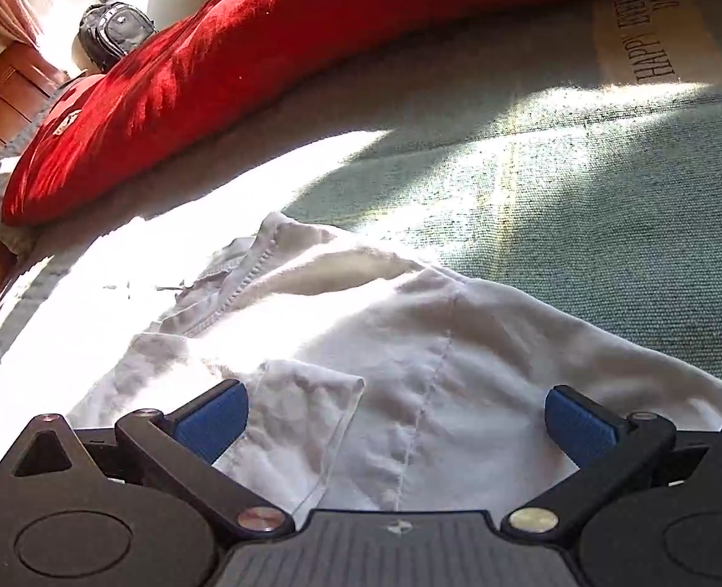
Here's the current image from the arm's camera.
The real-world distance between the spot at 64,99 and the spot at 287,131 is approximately 1227 millimeters.
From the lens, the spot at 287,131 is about 348 millimeters away.
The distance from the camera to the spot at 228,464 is 180 millimeters.
